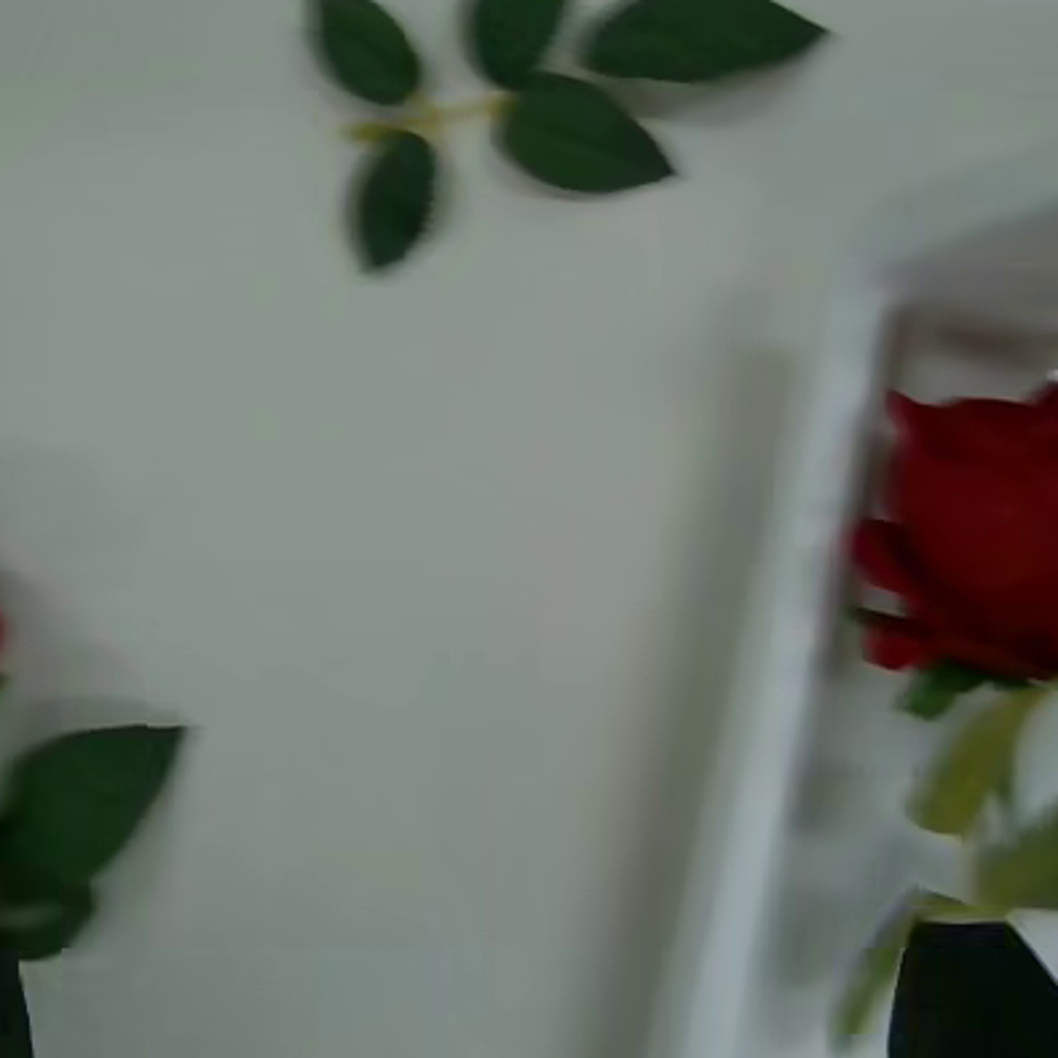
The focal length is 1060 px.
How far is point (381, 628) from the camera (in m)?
0.33
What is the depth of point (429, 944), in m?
0.33
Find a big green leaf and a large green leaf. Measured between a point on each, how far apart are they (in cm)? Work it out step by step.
Big green leaf: pixel (668, 33), depth ≈ 32.6 cm
Large green leaf: pixel (520, 1), depth ≈ 33.3 cm
Gap in the image plane ≈ 4.7 cm
Depth gap = 33.3 - 32.6 = 0.7 cm
Total distance = √(gap in the image plane² + depth gap²) = √(4.7² + 0.7²) = 4.8 cm
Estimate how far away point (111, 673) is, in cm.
34.4
